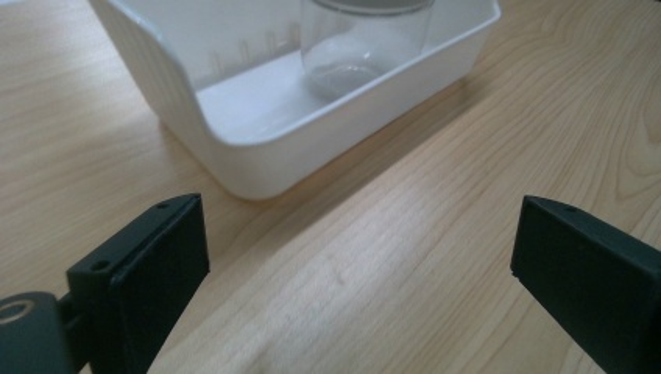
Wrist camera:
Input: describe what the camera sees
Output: A white plastic tray with a clear glass or plastic container in it sits on a light wood-grain surface, with two dark gripper fingers in the foreground.
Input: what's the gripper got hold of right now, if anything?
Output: Nothing, the fingers are open and empty.
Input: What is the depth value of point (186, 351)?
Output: 13.6 cm
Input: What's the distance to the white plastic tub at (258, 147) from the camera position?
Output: 13.9 cm
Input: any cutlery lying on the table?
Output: No, none in view.
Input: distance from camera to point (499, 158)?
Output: 21.1 cm
